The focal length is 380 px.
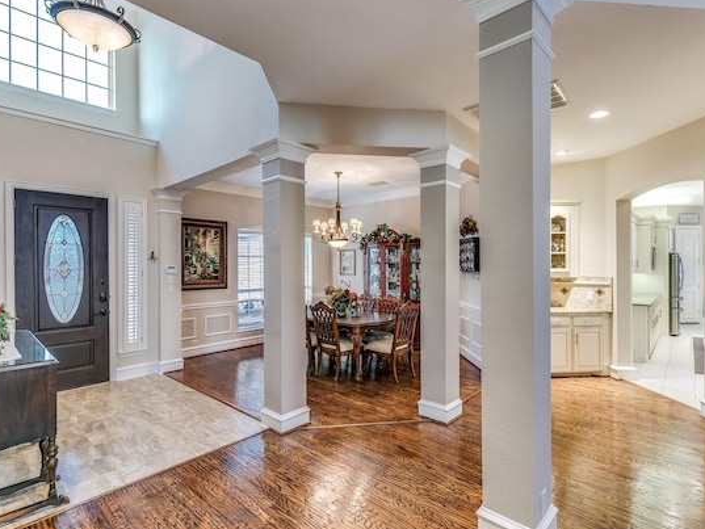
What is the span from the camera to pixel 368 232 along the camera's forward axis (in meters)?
7.32

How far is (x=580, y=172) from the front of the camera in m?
4.80

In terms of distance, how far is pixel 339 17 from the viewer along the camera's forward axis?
6.76 feet

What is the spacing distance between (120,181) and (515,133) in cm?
478

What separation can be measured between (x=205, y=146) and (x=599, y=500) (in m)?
4.53

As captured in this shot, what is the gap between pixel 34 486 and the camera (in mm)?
2463

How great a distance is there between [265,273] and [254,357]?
2.91m

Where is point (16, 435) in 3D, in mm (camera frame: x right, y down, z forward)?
(-1903, 966, 2229)

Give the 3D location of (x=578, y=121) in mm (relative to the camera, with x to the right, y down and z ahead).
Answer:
(2090, -1325, 3449)

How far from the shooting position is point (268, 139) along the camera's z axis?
324 cm

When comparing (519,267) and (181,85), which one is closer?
(519,267)

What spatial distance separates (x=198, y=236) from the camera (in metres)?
5.96

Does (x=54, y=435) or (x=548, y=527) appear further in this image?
(x=54, y=435)

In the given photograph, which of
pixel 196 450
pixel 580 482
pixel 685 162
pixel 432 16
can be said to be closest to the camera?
pixel 432 16

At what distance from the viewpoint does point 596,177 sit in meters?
4.70

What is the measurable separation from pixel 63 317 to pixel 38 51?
3.09 m

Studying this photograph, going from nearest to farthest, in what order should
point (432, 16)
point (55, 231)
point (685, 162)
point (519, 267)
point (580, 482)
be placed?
point (519, 267) < point (432, 16) < point (580, 482) < point (685, 162) < point (55, 231)

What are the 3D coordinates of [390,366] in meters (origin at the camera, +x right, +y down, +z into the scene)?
(0.51, 1.34, 5.01)

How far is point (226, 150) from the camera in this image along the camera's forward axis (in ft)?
12.6

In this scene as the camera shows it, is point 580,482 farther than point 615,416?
No

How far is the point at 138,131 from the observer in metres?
5.21

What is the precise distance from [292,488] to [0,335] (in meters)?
2.07

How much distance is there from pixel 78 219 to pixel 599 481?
5.52 metres
